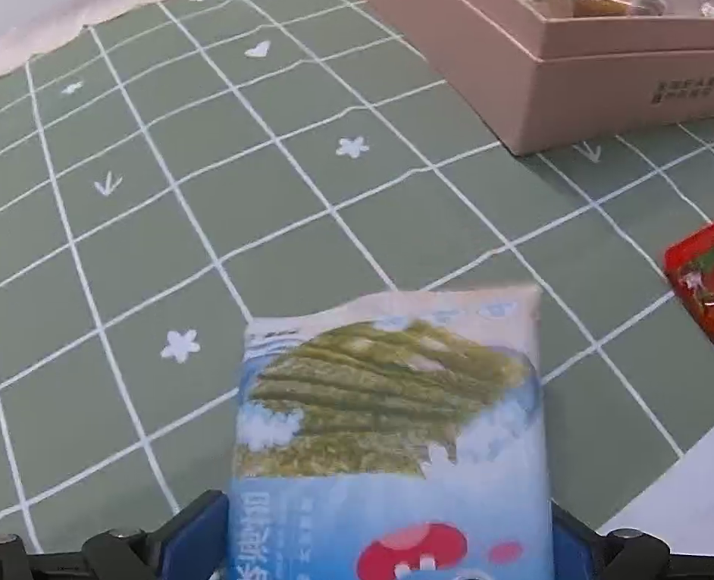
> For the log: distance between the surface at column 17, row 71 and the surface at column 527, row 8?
A string stretched from the surface at column 17, row 71 to the surface at column 527, row 8 would measure 0.313 m.
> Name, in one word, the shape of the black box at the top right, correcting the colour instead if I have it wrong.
Pink
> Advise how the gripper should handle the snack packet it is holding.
Grip it gently by its sides so the contents don't get crushed.
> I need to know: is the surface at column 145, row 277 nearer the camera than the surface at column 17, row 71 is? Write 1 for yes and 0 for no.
1
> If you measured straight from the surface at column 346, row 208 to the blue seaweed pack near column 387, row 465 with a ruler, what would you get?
The Euclidean distance from the surface at column 346, row 208 to the blue seaweed pack near column 387, row 465 measures 0.114 m.
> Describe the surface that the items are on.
A green cloth with a white grid
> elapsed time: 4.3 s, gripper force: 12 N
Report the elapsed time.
4.3 s
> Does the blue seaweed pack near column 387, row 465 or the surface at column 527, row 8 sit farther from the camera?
From the camera's viewpoint, the farther of the blue seaweed pack near column 387, row 465 and the surface at column 527, row 8 is the surface at column 527, row 8.
